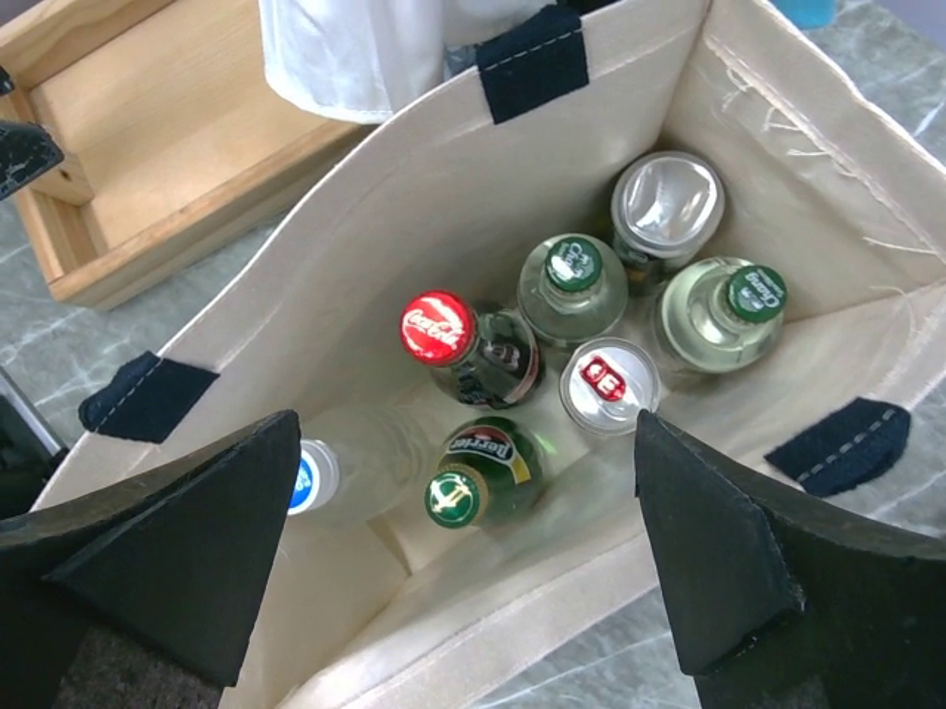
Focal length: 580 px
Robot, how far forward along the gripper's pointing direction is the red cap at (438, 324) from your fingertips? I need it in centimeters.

5.6 centimeters

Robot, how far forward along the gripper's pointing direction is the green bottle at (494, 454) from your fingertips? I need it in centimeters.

7.6 centimeters

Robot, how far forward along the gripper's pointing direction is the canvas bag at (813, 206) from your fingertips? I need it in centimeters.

11.4 centimeters

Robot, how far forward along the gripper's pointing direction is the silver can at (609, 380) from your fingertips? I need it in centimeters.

10.2 centimeters

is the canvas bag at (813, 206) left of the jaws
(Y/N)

N

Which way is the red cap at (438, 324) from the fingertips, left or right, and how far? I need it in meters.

0.011 meters left

